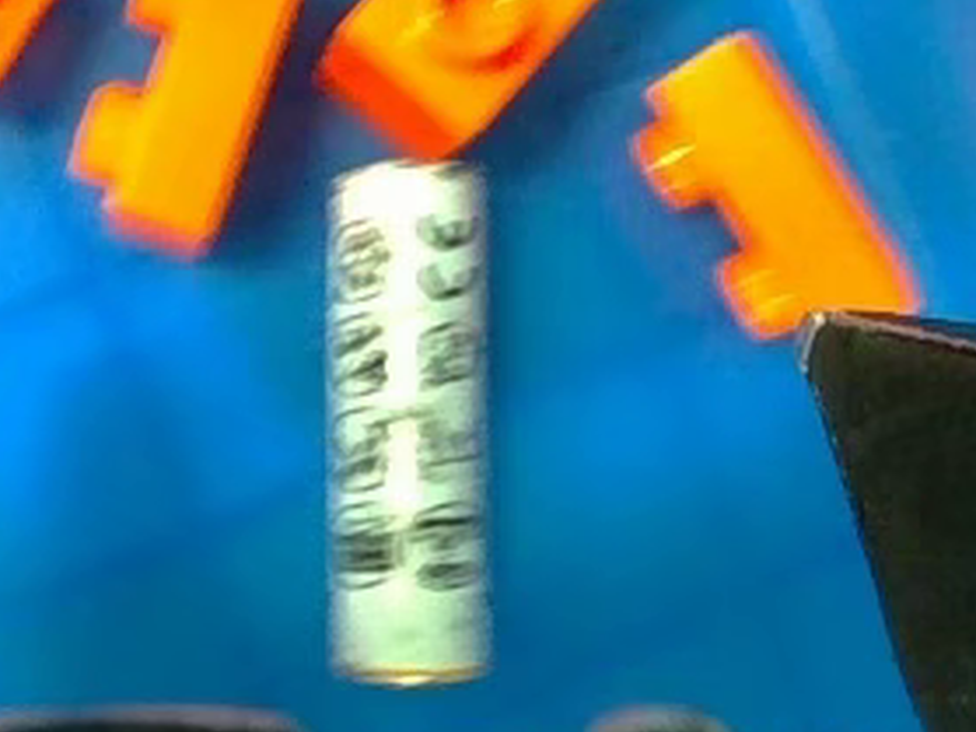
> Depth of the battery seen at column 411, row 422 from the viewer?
12.7 centimeters
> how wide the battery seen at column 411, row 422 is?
1.5 centimeters
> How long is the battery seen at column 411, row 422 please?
4.8 centimeters
